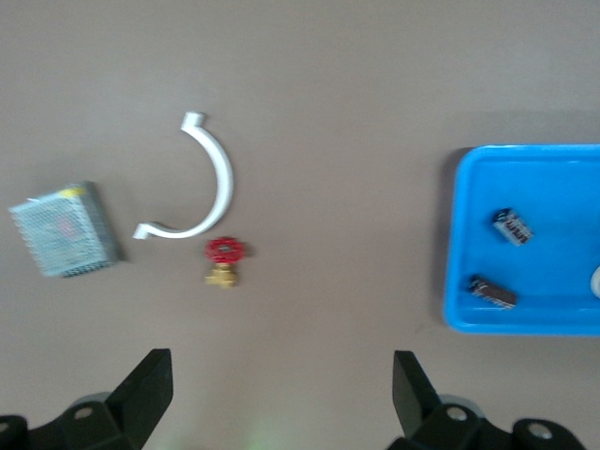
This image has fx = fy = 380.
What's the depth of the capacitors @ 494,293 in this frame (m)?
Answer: Somewhere near 0.512 meters.
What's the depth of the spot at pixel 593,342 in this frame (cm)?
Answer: Its depth is about 54.9 centimeters.
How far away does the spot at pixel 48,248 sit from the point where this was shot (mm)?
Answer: Roughly 544 millimeters.
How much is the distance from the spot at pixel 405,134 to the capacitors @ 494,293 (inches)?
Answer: 9.9 inches or so.
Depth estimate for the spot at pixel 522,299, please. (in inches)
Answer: Somewhere near 21.1 inches.
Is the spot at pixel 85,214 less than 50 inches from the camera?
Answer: Yes
